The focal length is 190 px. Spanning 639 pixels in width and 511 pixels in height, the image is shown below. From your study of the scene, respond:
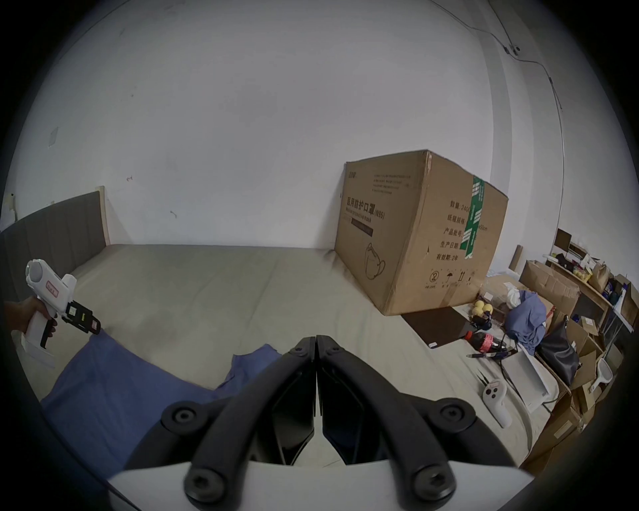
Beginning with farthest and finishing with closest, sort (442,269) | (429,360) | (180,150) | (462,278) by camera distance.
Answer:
1. (180,150)
2. (462,278)
3. (442,269)
4. (429,360)

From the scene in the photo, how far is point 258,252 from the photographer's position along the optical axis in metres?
0.90

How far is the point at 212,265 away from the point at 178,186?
20.14 inches

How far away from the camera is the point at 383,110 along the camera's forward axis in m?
0.84

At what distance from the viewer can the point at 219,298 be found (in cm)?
51.8

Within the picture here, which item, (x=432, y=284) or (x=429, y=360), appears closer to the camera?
(x=429, y=360)

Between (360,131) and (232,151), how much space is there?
26.73 inches

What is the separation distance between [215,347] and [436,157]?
28.02 inches

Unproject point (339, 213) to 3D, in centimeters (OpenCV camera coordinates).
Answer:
(11.0, -23.9, 103.9)

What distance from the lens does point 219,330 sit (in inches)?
15.84

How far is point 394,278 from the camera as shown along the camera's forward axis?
1.736 feet

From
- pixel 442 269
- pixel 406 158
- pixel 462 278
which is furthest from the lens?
pixel 462 278

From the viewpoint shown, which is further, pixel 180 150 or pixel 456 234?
pixel 180 150

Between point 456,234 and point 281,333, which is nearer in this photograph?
point 281,333

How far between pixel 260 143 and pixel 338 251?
70.1cm

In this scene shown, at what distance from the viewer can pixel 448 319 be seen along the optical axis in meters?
0.55

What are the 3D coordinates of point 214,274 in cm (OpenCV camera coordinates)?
(-39.2, 7.0, 63.5)

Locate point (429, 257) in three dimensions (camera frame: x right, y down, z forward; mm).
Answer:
(324, 6, 501)

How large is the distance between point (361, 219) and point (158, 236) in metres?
1.11

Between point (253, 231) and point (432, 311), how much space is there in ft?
3.01

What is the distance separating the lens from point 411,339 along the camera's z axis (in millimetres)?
456

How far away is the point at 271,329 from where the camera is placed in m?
0.44

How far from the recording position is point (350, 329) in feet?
1.58
